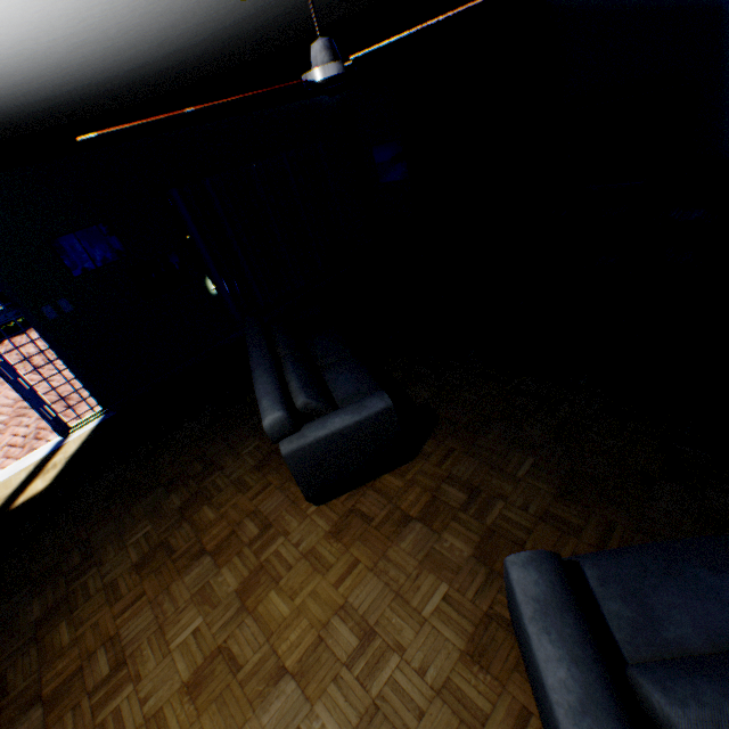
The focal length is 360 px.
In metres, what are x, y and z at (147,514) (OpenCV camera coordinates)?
(-2.16, 1.49, 3.63)

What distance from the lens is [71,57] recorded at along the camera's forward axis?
1800 millimetres

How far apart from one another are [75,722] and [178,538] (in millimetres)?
1213

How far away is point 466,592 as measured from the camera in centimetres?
232

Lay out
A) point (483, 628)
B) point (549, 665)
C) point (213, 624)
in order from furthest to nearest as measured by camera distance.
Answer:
point (213, 624)
point (483, 628)
point (549, 665)

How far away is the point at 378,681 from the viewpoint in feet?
6.79

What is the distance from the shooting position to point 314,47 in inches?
57.1

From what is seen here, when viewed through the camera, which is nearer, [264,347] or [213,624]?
[213,624]

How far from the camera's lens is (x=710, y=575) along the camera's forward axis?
159 centimetres

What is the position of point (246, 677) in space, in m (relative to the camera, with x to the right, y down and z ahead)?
(-0.73, 1.94, 2.26)

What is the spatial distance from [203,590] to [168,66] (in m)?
3.72

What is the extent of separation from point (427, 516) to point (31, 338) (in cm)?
1255

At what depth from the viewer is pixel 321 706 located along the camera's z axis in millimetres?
2045

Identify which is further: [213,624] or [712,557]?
[213,624]

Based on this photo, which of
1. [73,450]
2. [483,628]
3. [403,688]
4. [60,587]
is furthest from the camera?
[73,450]

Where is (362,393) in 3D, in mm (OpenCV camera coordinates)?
(-16, 266, 3336)

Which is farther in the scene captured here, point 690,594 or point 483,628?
point 483,628

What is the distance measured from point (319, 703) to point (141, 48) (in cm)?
374

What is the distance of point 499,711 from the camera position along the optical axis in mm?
1847

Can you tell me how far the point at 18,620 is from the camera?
3014 millimetres

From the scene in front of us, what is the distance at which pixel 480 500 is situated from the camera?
2.82 meters

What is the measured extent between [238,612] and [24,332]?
13.0 meters

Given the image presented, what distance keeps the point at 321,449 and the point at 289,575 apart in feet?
3.12
